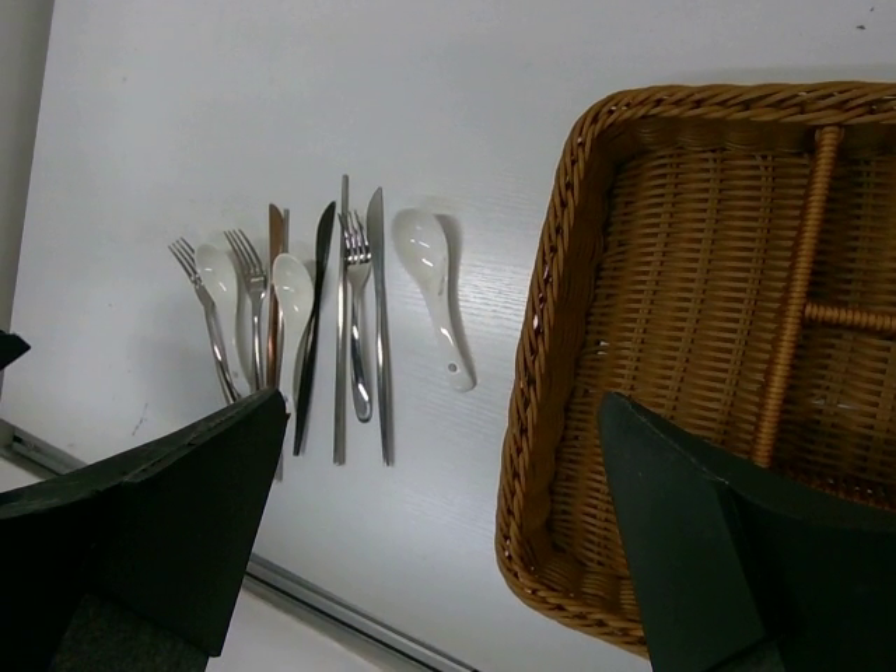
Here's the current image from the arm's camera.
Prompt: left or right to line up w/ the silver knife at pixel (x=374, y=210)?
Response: left

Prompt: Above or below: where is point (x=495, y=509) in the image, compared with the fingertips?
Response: Below

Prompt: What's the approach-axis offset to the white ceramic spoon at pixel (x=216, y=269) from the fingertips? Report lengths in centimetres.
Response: 28.8

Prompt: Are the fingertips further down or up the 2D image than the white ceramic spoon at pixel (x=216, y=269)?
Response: Down

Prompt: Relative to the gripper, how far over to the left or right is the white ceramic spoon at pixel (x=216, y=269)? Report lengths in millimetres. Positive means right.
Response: -222

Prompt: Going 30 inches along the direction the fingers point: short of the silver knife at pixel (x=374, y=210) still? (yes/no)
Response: No

